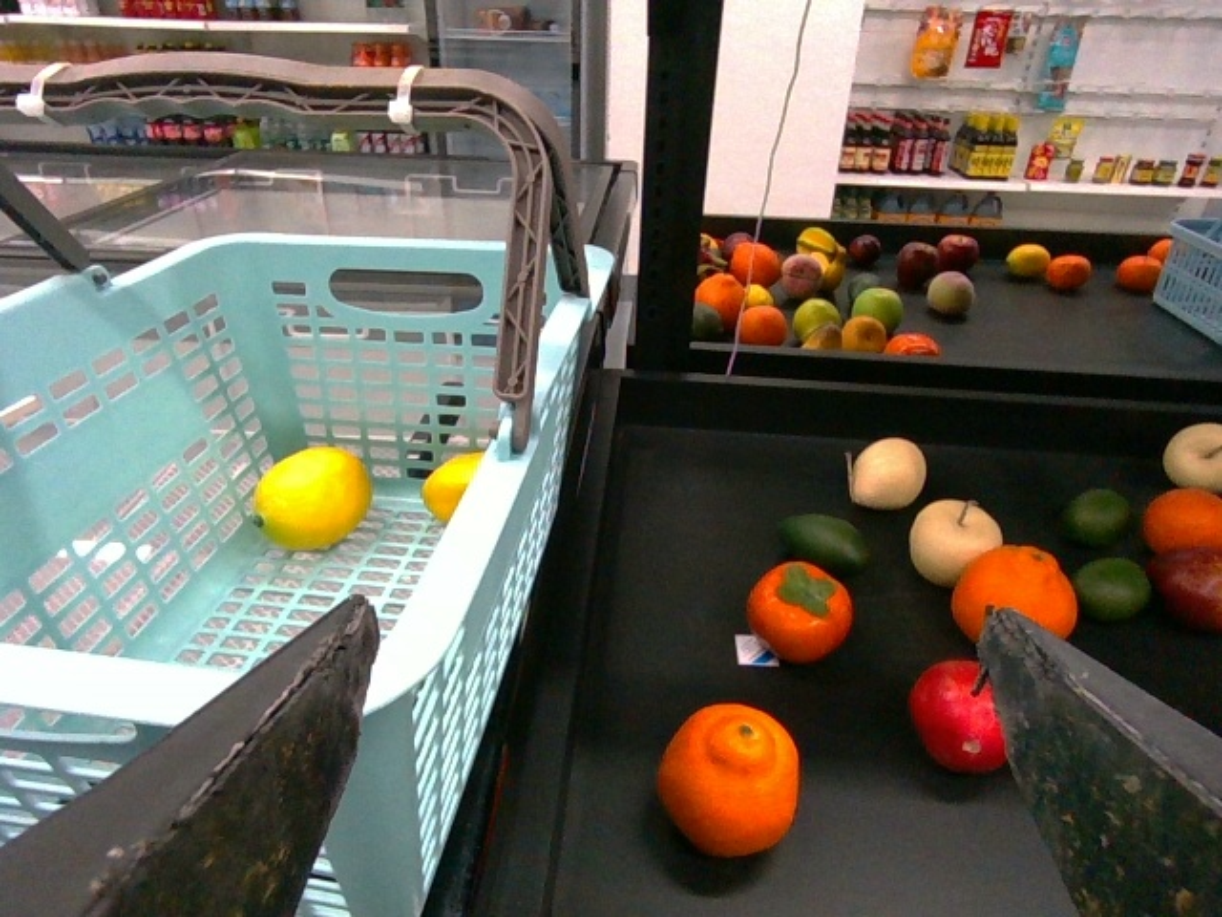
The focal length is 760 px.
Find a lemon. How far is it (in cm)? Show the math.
Location: (310, 497)
Edges: (264, 528), (366, 468)
Apparent size = √((366 − 264)² + (528 − 468)²) = 118 px
Actual size ≈ 7.6 cm
Depth = focal length × actual size / apparent size = 760 × 7.6 / 118 = 48.9 cm
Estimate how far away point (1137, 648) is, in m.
0.673
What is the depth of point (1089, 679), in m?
0.083
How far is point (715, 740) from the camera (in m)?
0.481
